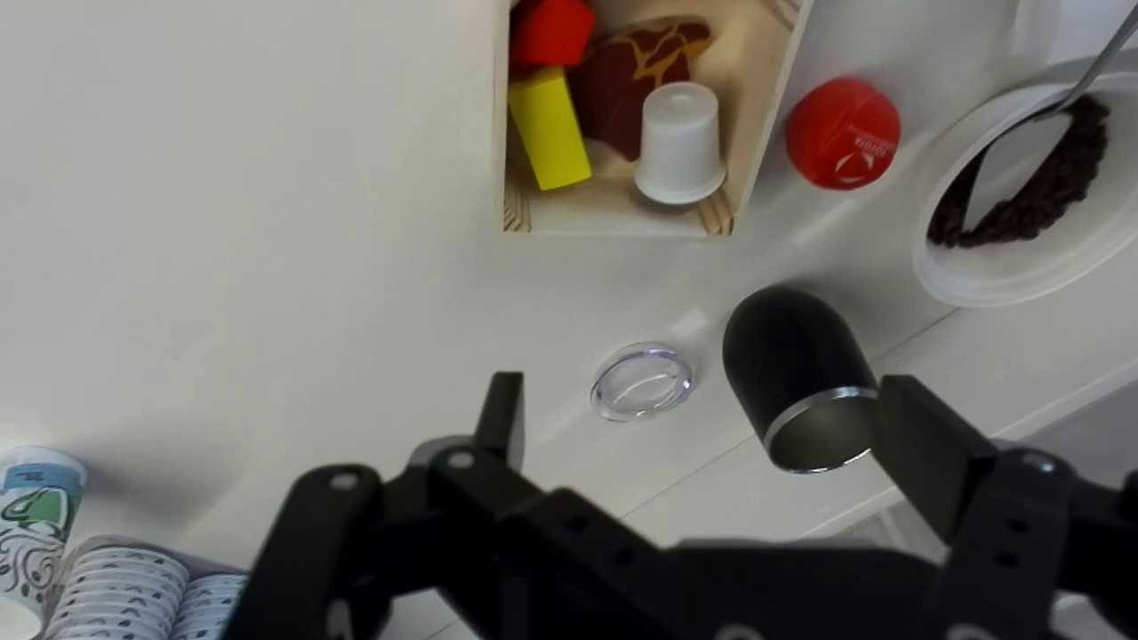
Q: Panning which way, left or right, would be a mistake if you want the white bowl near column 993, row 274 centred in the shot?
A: left
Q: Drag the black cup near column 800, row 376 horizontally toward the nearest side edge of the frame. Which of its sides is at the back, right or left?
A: left
